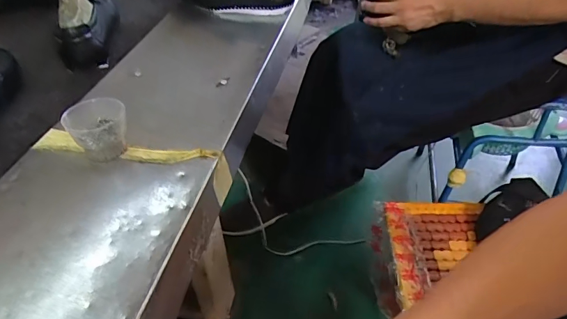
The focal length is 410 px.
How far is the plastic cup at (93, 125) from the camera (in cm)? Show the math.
Endpoints: (60, 122), (126, 123)
True span ~ 7.5 cm
Apparent span = sqrt((126 - 60)**2 + (123 - 122)**2) = 66 px
Distance from the camera = focal length * true span / apparent span = 410 * 7.5 / 66 = 46.6 cm
